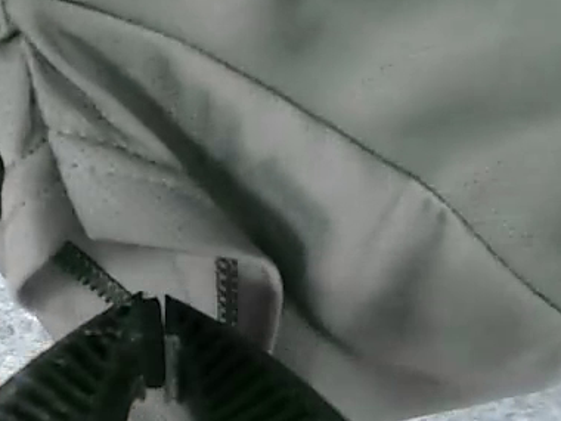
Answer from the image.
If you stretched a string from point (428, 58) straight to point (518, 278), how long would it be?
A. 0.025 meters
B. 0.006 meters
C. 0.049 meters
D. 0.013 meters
C.
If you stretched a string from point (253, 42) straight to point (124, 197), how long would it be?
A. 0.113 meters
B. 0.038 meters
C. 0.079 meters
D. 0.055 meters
B.
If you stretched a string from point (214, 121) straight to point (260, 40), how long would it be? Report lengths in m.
0.017 meters
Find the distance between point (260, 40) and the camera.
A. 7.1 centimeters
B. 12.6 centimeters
B.
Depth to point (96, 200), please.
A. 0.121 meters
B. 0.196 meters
A.
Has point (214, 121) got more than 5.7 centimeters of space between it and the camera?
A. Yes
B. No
A.
